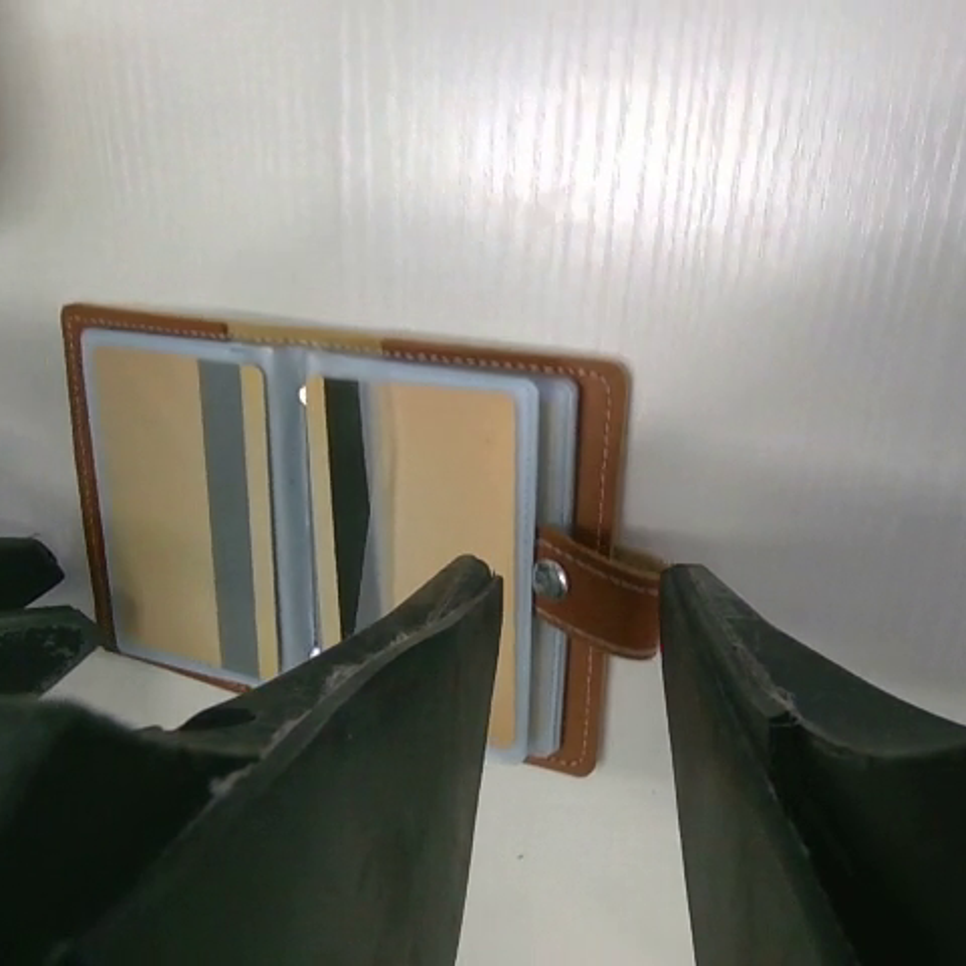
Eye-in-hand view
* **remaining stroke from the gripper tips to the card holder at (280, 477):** 5.0 centimeters
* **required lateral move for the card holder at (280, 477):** left
